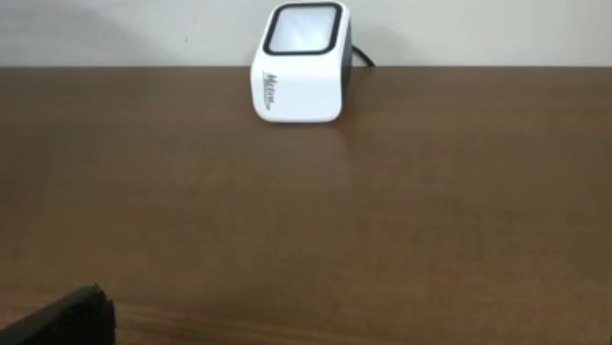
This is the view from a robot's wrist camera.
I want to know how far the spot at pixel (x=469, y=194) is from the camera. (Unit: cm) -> 40.0 centimeters
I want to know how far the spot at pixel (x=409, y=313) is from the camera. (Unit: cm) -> 31.5 centimeters
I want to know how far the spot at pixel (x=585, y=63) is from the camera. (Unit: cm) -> 56.1 centimeters
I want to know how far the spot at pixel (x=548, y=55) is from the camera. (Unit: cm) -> 56.8 centimeters
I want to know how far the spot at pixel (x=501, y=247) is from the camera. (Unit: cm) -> 34.7 centimeters
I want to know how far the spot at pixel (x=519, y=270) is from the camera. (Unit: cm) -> 32.9 centimeters
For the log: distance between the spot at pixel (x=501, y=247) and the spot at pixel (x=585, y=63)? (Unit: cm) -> 33.5 centimeters
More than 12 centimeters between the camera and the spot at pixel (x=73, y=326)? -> nope
